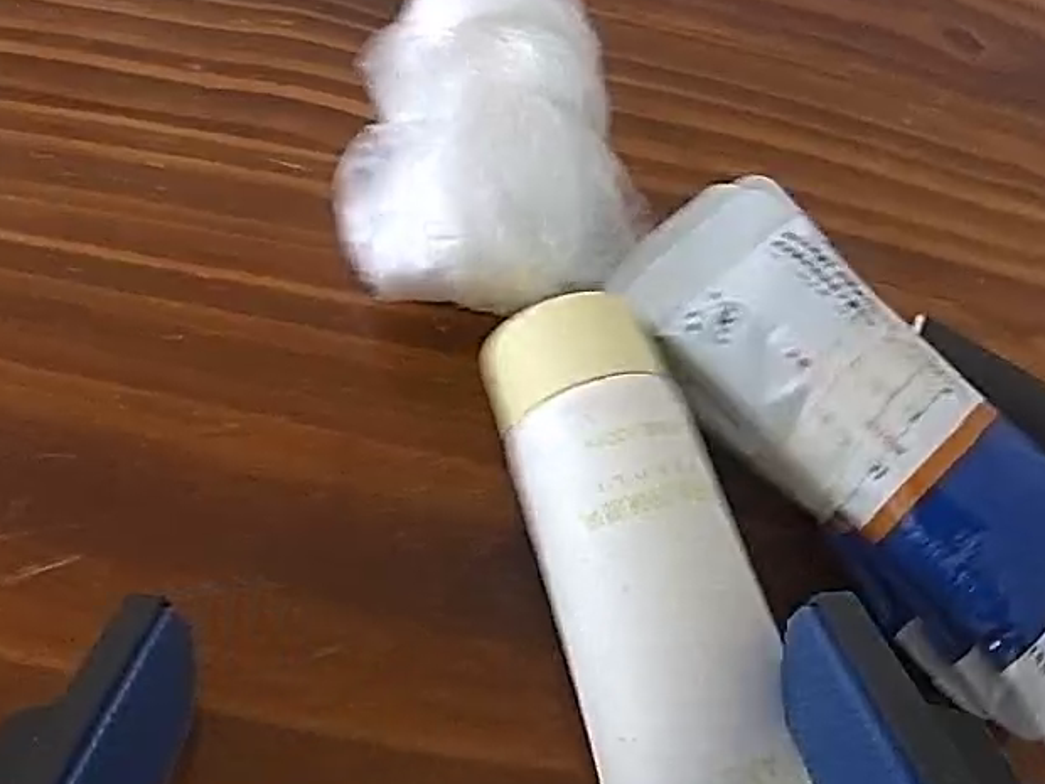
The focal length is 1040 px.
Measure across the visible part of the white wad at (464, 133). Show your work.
Real span ≈ 4.6 cm
Opposite edges: (336, 169), (609, 93)
Span in the image = √((609 − 336)² + (169 − 93)²) = 283 px
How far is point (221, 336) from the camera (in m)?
0.159
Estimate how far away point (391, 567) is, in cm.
14.0
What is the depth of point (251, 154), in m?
0.186
